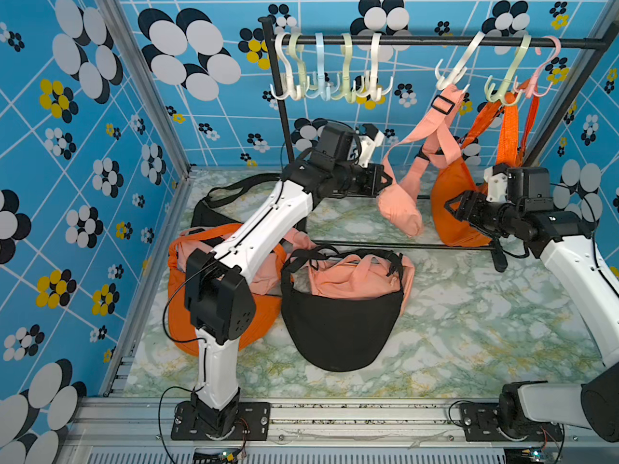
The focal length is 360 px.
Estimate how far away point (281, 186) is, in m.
0.588
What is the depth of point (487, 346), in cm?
85.3
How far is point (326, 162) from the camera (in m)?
0.642
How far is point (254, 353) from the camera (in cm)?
84.7
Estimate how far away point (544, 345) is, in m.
0.853
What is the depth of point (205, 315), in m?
0.520
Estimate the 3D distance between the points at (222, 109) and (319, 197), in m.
0.633
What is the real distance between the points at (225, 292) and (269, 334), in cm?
44.8
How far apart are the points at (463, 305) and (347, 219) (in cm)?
40.4
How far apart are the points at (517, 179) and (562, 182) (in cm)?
57.9
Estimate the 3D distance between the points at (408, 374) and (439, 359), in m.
0.084
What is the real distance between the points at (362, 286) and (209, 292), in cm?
46.4
